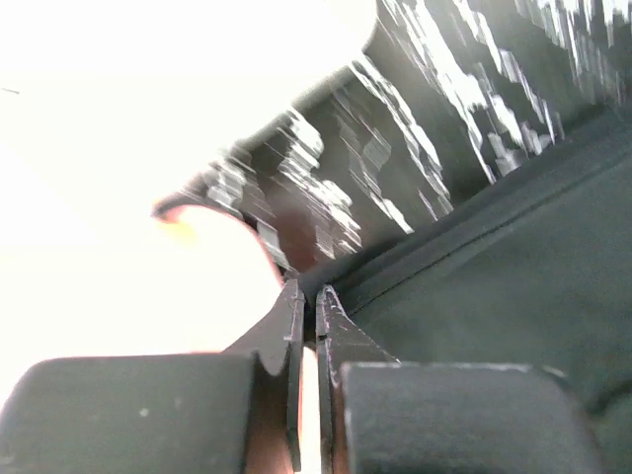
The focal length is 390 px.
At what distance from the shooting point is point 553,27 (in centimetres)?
32.6

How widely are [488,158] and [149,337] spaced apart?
0.45m

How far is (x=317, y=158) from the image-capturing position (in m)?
0.43

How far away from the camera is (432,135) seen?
373 millimetres

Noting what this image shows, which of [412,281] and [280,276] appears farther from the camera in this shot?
[280,276]

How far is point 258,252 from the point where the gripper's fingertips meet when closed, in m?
0.30

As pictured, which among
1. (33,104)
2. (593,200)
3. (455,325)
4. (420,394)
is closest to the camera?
(420,394)

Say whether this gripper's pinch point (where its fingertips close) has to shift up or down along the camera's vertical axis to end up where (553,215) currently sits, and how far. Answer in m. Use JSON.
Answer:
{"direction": "up", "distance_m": 0.041}

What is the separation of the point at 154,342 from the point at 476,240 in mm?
411

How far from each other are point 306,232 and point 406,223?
0.371ft

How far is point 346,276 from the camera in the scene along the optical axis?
0.42 m

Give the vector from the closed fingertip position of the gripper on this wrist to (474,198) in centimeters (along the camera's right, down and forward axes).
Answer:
(15.0, -5.9, 21.2)

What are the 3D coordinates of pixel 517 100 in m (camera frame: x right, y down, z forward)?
(0.179, -0.125, 0.341)

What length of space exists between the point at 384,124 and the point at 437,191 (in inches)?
3.43

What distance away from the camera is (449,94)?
36.4 centimetres

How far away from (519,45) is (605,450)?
36.1 cm

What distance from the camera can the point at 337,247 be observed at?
42.3 cm

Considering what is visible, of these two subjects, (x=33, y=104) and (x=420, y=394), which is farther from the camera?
(x=33, y=104)

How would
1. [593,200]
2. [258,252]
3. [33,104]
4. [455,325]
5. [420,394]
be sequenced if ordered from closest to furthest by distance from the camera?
[420,394] < [593,200] < [455,325] < [258,252] < [33,104]

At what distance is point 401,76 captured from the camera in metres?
0.38

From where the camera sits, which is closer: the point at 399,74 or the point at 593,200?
the point at 593,200

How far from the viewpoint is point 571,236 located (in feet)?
1.08

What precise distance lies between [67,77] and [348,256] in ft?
1.34

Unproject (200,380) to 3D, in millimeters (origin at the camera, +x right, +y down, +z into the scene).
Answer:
(-10, 12, 33)

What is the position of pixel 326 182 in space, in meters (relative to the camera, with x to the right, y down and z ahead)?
(0.010, -0.064, 0.423)

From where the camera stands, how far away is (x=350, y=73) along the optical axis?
0.40 metres

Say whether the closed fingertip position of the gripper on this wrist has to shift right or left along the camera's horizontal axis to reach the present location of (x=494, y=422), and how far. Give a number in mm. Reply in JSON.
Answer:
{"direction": "right", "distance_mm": 16}
